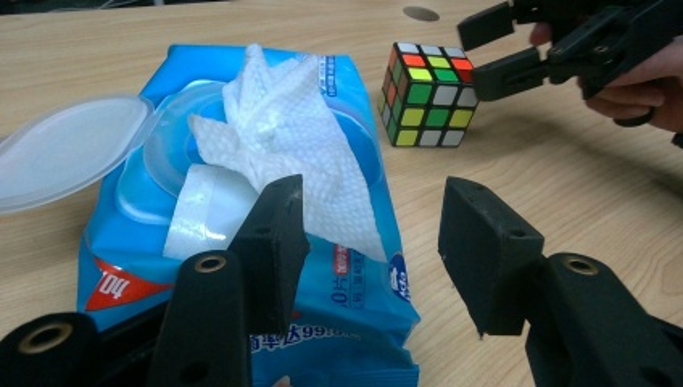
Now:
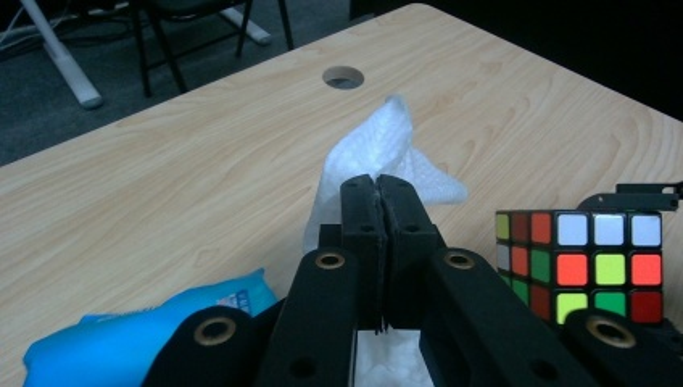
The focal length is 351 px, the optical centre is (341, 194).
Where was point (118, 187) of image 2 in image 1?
[225, 35]
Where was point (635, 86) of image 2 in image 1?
out of view
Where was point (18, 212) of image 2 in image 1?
[149, 31]
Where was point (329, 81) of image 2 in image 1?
[409, 13]
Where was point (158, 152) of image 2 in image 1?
[260, 23]
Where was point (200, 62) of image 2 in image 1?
hidden
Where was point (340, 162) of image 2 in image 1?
moved
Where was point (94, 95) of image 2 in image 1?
hidden
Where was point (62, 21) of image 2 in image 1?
out of view
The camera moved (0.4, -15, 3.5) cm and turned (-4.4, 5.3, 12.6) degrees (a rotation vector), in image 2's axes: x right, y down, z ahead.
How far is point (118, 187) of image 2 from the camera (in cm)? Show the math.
Same point in image 1: (225, 35)
Lens distortion: small
Without the rotation = (225, 35) rotated by (4.4, -5.3, -12.6) degrees = (145, 30)
Disparity in y = 30 - 187 = -157 px
Pixels from centre = 30 - 194 = -164 px
Depth = (focal length * move down - pixels from centre * move ahead) / disparity = (351 * (-15) - (-164) * 3.5) / (-157) = (-5265 - (-574)) / (-157) = -4691 / (-157) = 29.9 cm
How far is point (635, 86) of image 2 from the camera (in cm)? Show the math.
Same point in image 1: out of view, so can't triangulate
Depth ≈ 62.8 cm
